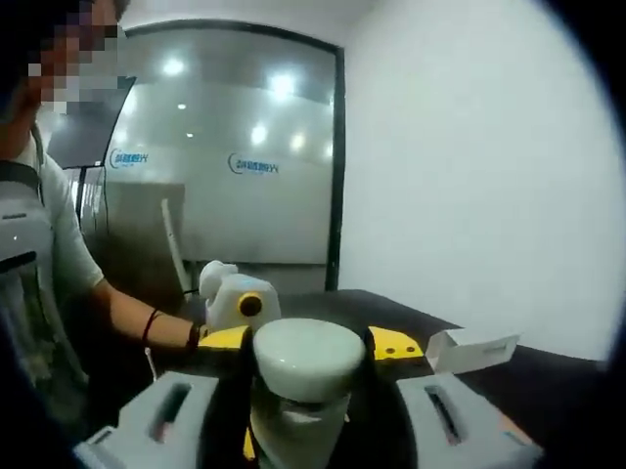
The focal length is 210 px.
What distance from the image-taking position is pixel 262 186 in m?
0.920

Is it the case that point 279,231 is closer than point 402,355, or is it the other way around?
point 402,355

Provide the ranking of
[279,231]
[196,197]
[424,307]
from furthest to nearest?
[279,231]
[196,197]
[424,307]

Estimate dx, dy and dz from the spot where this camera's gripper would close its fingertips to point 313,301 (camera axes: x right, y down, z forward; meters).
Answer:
(-0.003, 0.176, 0.551)

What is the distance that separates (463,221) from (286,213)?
747 mm

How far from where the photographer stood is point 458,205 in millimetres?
483

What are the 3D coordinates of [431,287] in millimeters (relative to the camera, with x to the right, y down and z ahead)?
(379, 170, 555)

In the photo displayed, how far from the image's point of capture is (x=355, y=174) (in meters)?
0.951

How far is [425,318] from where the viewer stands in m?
0.523

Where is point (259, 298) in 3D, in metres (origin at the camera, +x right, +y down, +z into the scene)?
(-0.049, 0.062, 0.188)

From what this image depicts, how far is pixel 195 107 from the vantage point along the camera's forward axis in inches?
29.58

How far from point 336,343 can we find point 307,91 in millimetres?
1240

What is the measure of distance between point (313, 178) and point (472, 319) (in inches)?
35.92

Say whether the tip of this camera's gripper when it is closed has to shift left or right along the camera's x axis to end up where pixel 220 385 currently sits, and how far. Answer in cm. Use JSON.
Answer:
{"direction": "left", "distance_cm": 4.3}

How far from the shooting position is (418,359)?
67 mm

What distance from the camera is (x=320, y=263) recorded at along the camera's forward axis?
105.7cm

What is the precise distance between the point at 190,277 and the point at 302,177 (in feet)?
2.365

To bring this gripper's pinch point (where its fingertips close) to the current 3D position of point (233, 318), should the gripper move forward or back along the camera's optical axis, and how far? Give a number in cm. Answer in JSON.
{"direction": "forward", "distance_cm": 4.6}

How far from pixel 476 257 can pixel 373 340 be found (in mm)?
529

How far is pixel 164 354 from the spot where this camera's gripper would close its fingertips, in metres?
0.316

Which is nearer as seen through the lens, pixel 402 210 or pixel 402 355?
pixel 402 355

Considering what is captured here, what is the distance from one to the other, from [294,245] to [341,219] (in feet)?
0.889

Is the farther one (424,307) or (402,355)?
(424,307)

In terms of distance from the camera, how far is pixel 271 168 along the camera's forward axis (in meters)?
0.930

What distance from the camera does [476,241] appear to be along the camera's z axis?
42.4 cm

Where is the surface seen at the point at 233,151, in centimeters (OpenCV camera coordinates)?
(-35.9, -37.7, 85.4)

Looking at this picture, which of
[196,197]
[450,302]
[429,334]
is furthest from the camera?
[196,197]
